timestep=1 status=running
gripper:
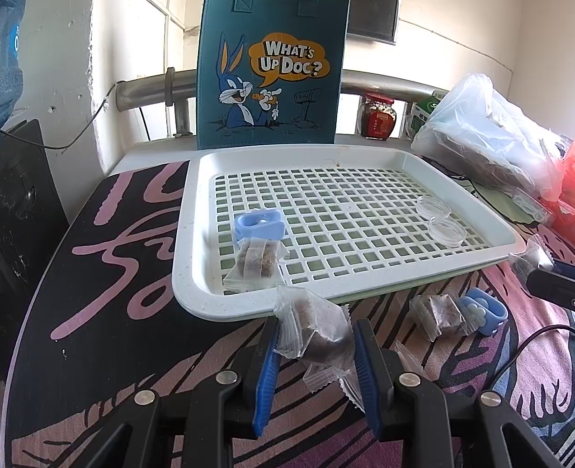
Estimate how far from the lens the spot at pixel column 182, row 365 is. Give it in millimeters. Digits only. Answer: 144
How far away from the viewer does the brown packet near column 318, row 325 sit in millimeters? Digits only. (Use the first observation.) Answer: 100
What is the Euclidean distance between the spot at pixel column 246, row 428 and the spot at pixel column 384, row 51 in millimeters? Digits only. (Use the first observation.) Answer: 1936
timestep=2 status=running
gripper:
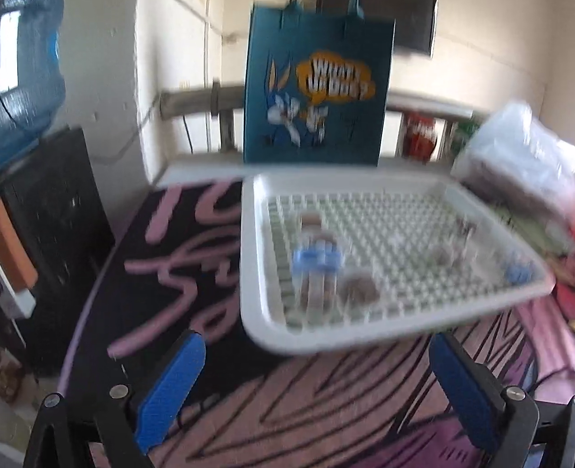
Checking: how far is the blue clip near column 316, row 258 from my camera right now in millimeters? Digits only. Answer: 229
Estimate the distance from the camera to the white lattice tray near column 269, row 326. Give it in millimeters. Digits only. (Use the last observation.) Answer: 165
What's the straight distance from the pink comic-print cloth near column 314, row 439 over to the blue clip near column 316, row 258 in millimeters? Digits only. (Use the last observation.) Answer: 141
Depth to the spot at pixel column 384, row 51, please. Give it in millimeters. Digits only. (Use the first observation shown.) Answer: 1426
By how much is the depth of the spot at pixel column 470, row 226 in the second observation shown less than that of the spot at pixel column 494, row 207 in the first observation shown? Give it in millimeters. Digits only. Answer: 51
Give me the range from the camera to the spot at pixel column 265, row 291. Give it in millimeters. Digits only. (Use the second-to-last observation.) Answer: 148
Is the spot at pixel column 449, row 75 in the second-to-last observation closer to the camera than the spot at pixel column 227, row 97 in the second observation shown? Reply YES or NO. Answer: NO
